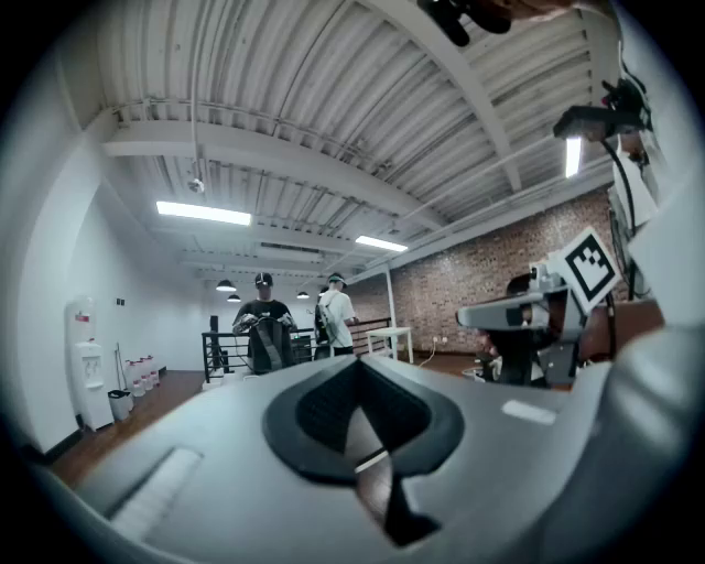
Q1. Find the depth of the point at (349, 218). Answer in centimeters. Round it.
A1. Its depth is about 298 centimeters.

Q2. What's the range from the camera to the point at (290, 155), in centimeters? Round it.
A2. I'd say 135 centimeters.

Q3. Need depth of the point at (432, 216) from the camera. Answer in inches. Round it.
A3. Estimated at 108 inches.

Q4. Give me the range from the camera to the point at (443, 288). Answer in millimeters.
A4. Maybe 3364 millimeters.

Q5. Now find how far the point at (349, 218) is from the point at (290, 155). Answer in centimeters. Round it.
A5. 173 centimeters or so.

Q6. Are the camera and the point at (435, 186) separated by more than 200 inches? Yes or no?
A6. No

